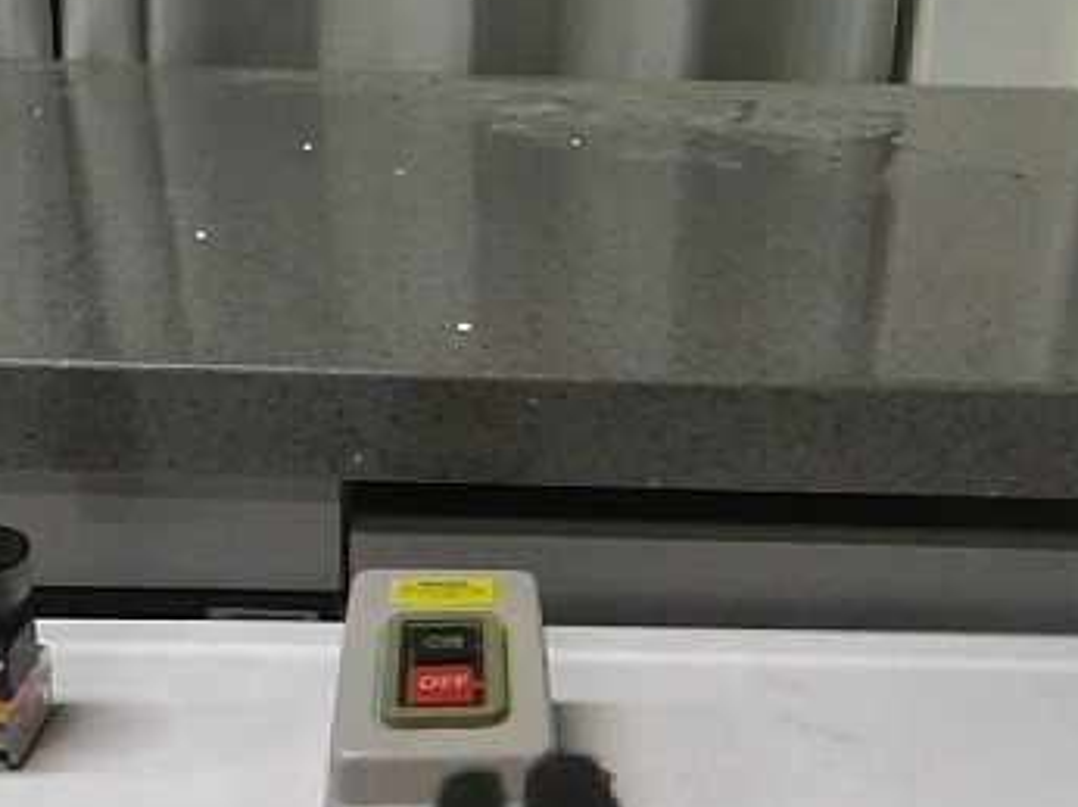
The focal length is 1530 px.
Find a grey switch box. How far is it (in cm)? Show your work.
Location: (443, 687)
Edges: (331, 741), (553, 741)
Span in the image = 553 - 331 = 222 px
Actual span: about 5.6 cm
Depth = focal length * actual span / span in the image = 1530 * 5.6 / 222 = 38.6 cm
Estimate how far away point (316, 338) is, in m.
0.53
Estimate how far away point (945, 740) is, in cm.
48.3
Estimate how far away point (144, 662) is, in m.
0.51
